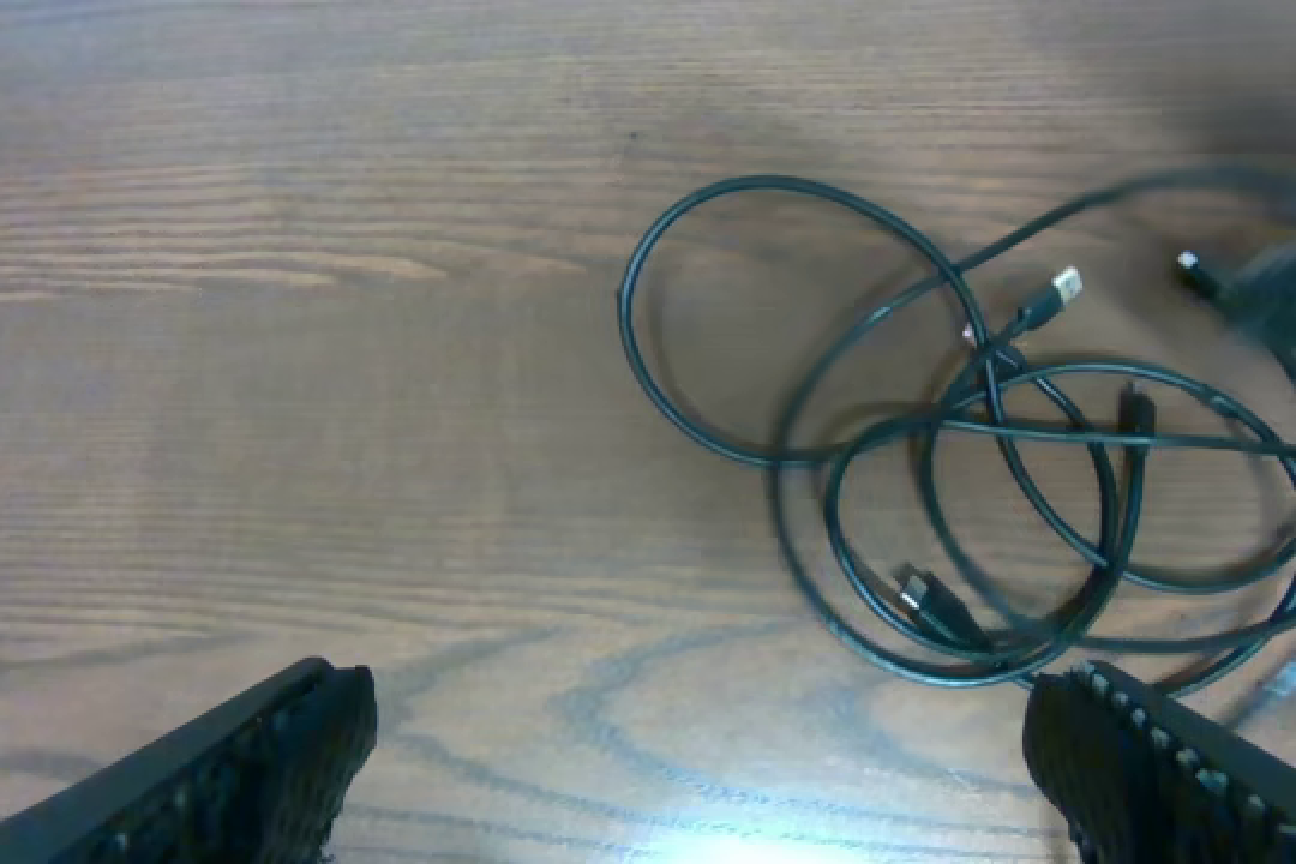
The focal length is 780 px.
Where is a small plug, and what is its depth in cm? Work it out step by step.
Position in the image: (937, 610)
Opposite edges: (898, 573), (975, 649)
Apparent size = √((975 − 898)² + (649 − 573)²) = 108 px
Actual size ≈ 4.5 cm
Distance from the camera = focal length × actual size ÷ apparent size = 780 × 4.5 ÷ 108 = 32.5 cm
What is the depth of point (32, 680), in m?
0.36
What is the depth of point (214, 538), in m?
0.37
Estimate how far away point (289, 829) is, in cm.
8.8
